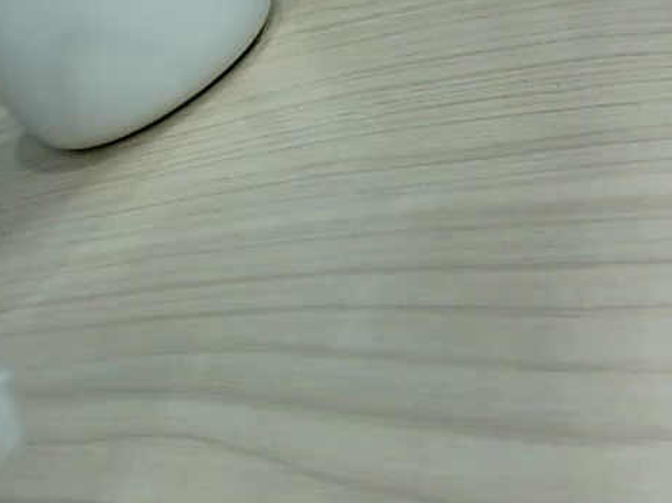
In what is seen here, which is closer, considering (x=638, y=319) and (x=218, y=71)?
(x=638, y=319)

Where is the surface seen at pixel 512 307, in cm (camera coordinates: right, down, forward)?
(2.3, 0.7, 11.1)

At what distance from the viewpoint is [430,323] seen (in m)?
0.115

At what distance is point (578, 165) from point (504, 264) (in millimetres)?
22

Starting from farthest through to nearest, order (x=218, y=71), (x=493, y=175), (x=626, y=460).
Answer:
(x=218, y=71) → (x=493, y=175) → (x=626, y=460)

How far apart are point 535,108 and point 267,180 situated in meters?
0.052

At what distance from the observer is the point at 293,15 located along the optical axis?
0.719 feet

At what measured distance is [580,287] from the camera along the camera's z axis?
10.8 centimetres

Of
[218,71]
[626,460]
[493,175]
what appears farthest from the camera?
[218,71]

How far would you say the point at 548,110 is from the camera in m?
0.139

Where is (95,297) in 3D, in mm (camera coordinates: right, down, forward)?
(-46, 8, 159)

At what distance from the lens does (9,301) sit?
0.175 metres

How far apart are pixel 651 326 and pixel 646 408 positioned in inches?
0.48

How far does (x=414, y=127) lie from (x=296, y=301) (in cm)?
4.2

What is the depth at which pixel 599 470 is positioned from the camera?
3.45 inches

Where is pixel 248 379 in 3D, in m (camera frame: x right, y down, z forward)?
(-0.013, 0.018, 0.123)

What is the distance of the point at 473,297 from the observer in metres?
0.115

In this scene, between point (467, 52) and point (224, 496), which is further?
point (467, 52)

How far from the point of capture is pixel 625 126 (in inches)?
5.03

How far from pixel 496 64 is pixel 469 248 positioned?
0.166 ft

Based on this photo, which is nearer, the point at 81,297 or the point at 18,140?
the point at 81,297

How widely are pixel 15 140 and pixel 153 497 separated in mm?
174

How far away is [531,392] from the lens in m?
0.100
